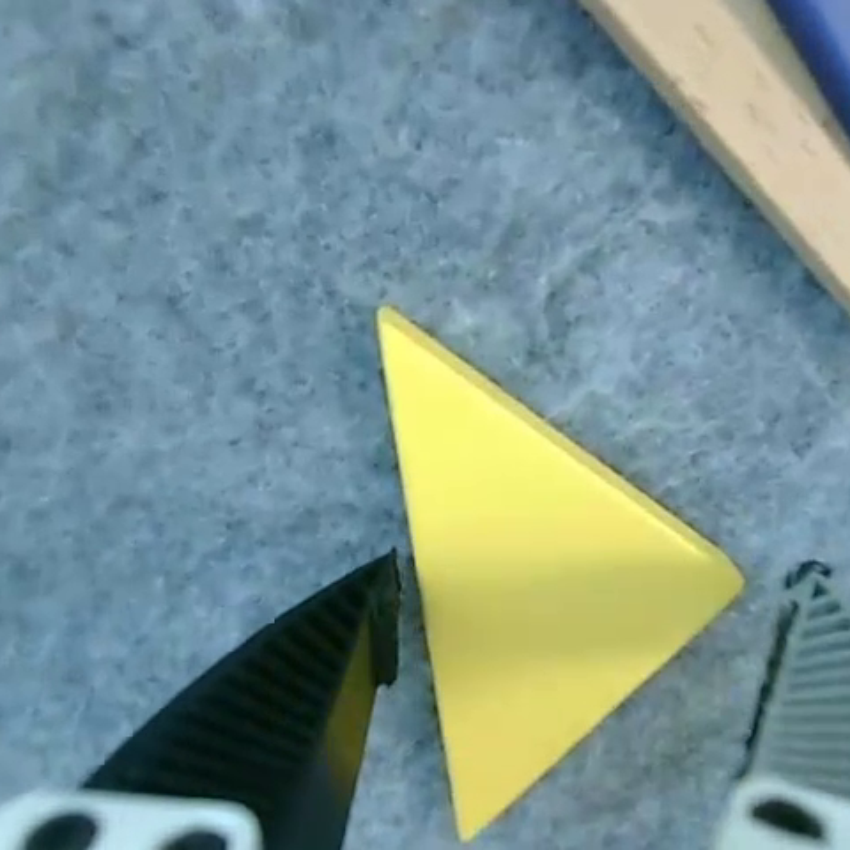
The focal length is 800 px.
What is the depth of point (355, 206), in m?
0.101
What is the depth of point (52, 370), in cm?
10.9
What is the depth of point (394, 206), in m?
0.101
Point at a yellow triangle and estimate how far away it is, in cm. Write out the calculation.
Location: (564, 585)
Endpoints: (418, 574), (691, 531)
Span in the image = √((691 - 418)² + (574 - 531)²) = 276 px
Physical span ≈ 4.2 cm
Depth = focal length × physical span / span in the image = 800 × 4.2 / 276 = 12.2 cm
